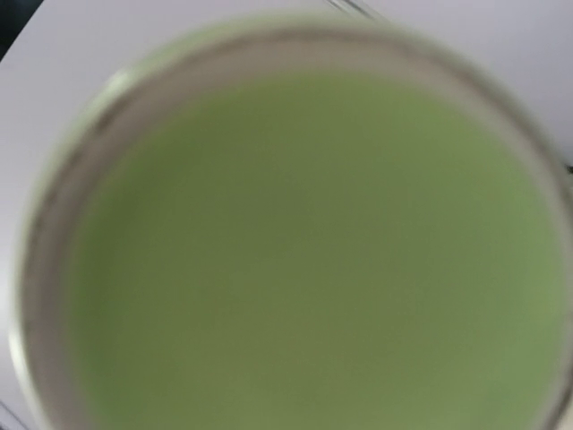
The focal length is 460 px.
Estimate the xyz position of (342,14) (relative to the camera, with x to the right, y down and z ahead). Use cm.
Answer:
(10.2, -33.8, 73.1)

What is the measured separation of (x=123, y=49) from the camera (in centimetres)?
66.6

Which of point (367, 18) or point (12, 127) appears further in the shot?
point (367, 18)

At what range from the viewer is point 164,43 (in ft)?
2.232

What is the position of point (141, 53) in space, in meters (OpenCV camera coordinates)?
(-0.218, -0.252, 0.671)

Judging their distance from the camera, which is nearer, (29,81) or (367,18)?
(29,81)

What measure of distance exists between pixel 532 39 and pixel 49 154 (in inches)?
26.99

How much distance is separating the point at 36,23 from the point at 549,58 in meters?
0.760

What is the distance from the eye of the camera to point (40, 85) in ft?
2.098

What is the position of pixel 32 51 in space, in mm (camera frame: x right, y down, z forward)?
(-394, -259, 645)

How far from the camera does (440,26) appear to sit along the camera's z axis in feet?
2.032

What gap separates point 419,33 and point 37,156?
1.986 ft

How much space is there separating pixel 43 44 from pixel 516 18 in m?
0.686

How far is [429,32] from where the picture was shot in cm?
64.3

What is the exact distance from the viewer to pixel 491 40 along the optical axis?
574mm

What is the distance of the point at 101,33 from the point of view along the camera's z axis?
664mm

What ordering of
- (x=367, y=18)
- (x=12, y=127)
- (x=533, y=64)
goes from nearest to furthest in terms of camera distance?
(x=533, y=64) < (x=12, y=127) < (x=367, y=18)

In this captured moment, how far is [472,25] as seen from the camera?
0.578 m

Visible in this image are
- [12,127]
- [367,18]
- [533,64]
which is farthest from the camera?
[367,18]

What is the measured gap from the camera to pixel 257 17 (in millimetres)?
713

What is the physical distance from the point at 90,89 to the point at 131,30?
0.383ft

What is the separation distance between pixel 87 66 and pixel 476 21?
57.2 centimetres
